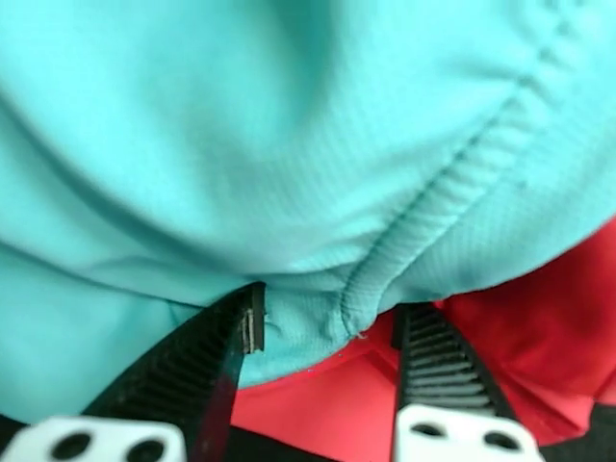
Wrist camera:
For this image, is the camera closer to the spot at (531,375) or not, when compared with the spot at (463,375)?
No.
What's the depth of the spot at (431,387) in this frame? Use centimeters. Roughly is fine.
9 cm, roughly.
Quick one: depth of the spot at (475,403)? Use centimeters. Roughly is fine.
That's 8 cm.
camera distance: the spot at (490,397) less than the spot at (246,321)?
Yes.
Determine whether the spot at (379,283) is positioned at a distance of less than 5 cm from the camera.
No.
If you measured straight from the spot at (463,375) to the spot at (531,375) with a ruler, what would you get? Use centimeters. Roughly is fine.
About 4 cm apart.
